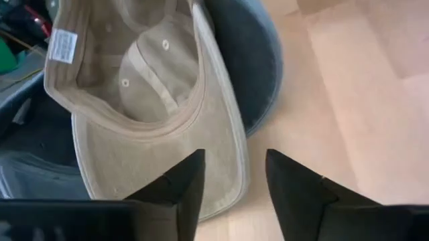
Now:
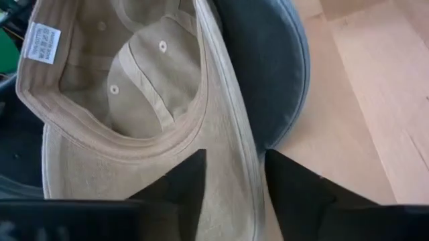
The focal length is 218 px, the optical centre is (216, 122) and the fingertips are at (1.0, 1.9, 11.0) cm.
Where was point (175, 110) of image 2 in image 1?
[178, 97]
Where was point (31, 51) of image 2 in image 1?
[55, 53]
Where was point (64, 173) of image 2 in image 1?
[92, 150]
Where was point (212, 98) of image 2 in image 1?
[209, 84]
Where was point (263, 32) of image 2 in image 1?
[245, 32]
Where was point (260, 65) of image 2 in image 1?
[245, 58]
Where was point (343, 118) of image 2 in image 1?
[314, 97]
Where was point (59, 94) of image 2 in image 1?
[78, 88]
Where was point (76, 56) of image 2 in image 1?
[90, 56]
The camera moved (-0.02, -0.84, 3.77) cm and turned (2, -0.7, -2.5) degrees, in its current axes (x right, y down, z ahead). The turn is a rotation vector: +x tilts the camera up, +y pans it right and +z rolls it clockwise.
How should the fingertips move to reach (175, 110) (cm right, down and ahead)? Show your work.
Match in image 1: (178, 97)
Lens distortion: small
With the camera's turn undone = (178, 97) rotated by (-2, 0.7, 2.5) degrees = (182, 103)
Shift in x = 182 - 175 = 7 px, too small to triangulate
Estimated depth ≈ 16.5 cm
Right of the camera = (x - centre x) × depth / focal length = (175 - 216) × 16.5 / 218 = -3.1 cm
Down from the camera = (y - centre y) × depth / focal length = (110 - 122) × 16.5 / 218 = -0.9 cm
From the fingertips = (right, down, depth) - fingertips = (-3.1, -0.9, 16.5) - (1.0, 1.9, 11.0) = (-4.1, -2.8, 5.5) cm
Is that point where the fingertips would close? no
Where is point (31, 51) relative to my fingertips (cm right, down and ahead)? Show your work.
Match in image 1: (55, 53)
Lens distortion: small
With the camera's turn undone = (55, 53) rotated by (-2, 0.7, 2.5) degrees = (64, 55)
Shift in x = 64 - 31 = 33 px
Pixels from centre = 64 - 216 = -152 px
Depth = (focal length × move right - pixels from centre × move ahead) / shift = (218 × (-0.02) - (-152) × 3.77) / 33 = (-4.36 - (-573.04)) / 33 = 568.68 / 33 = 17.2 cm
Right of the camera ≈ -14.8 cm
Down from the camera ≈ -5.7 cm
From the fingertips = (right, down, depth) - fingertips = (-14.8, -5.7, 17.2) - (1.0, 1.9, 11.0) = (-15.8, -7.6, 6.2) cm
Is that point where the fingertips would close? no
